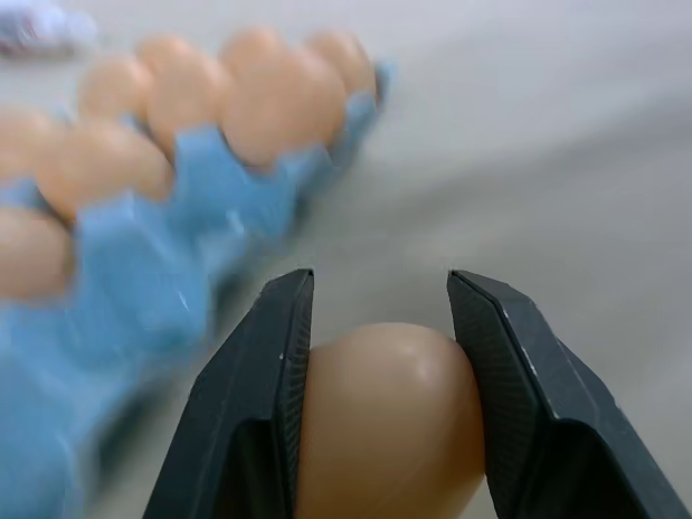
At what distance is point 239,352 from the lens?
0.226 ft

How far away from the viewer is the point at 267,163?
0.531ft

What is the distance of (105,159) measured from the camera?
0.15 metres

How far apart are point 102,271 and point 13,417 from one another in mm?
45

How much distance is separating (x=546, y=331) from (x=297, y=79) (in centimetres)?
13.5

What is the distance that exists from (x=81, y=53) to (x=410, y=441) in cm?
47.5

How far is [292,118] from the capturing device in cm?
16.5

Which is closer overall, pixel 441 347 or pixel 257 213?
pixel 441 347

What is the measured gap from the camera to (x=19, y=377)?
0.367 feet

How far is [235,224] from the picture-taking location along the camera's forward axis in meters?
0.14

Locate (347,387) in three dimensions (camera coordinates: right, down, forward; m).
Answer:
(0.000, 0.022, 0.076)

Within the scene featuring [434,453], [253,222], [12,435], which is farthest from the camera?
[253,222]

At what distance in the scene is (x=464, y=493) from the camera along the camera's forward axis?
7.6cm

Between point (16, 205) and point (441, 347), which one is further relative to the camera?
point (16, 205)

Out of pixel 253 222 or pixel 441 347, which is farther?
pixel 253 222

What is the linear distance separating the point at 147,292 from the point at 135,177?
0.151 feet

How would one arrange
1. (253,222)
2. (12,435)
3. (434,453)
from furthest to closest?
(253,222), (12,435), (434,453)

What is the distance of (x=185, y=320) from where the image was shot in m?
0.12

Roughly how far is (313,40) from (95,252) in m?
0.13

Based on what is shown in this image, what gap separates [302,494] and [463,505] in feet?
0.09

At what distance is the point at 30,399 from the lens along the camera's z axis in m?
0.11

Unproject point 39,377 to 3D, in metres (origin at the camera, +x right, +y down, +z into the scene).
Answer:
(-0.079, 0.031, 0.114)

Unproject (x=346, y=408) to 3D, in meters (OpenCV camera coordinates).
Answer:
(0.000, 0.025, 0.074)
